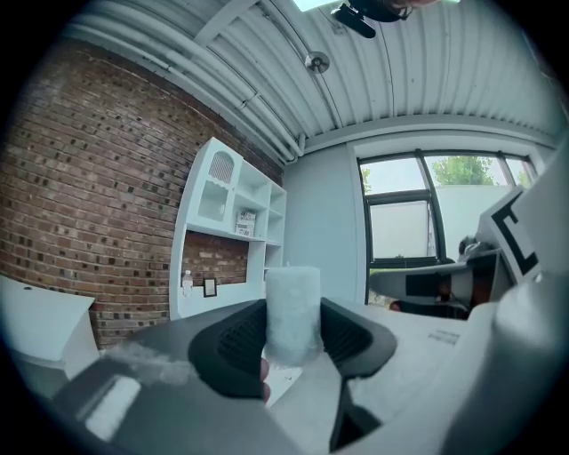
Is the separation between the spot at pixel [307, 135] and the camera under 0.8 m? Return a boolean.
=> false
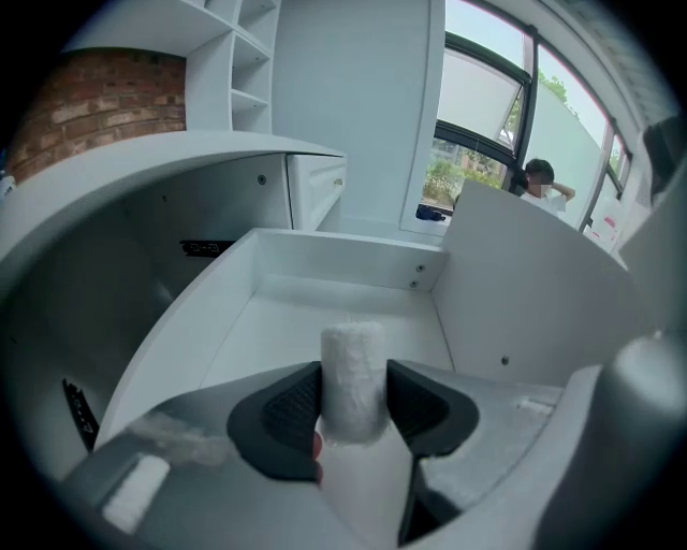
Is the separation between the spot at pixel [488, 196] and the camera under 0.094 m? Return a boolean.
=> false
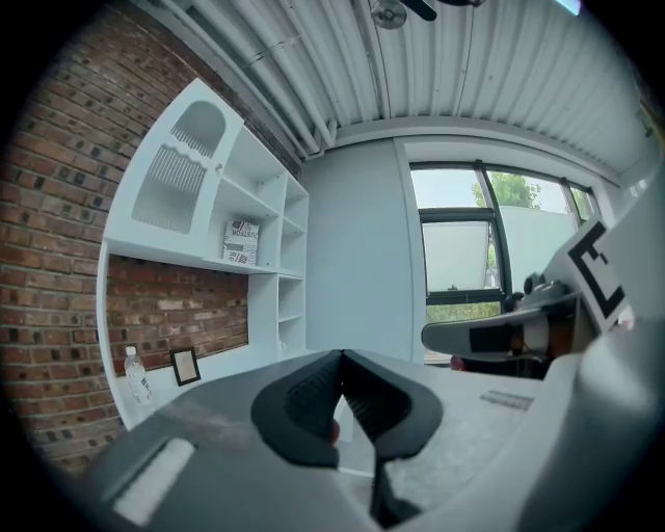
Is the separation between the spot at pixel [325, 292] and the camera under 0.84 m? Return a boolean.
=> false
